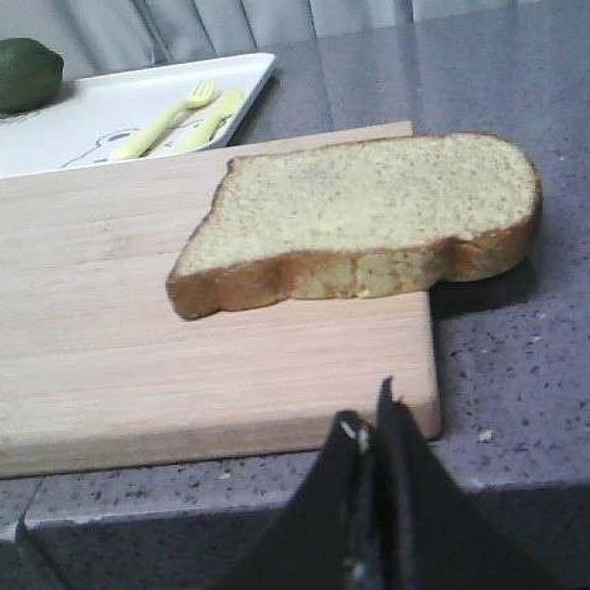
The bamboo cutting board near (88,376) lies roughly 0.138 metres from the fingertips.
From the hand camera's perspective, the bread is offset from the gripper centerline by 0.012 metres up.
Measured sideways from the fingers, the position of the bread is 0.008 metres to the right.
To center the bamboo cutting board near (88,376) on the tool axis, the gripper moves 0.098 metres to the left and 0.034 metres down.
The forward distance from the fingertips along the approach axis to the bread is 0.139 metres.
